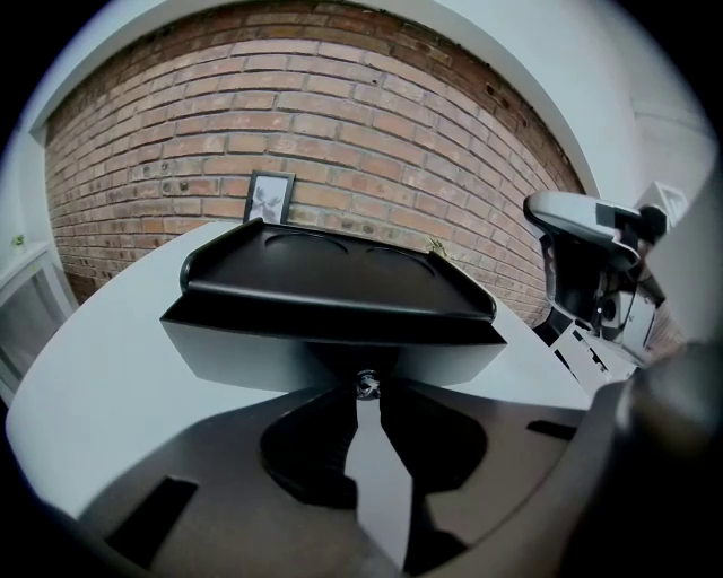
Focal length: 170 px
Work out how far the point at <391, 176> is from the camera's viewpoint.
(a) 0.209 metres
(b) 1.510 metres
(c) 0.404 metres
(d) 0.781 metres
(c)
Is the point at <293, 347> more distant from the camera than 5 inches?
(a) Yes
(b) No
(b)
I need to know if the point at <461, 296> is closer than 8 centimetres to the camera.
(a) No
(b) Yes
(a)
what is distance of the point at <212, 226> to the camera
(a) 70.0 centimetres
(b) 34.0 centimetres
(b)
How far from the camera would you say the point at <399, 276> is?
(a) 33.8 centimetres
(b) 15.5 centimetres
(b)
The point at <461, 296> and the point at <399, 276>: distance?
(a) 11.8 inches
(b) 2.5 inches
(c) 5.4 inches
(b)
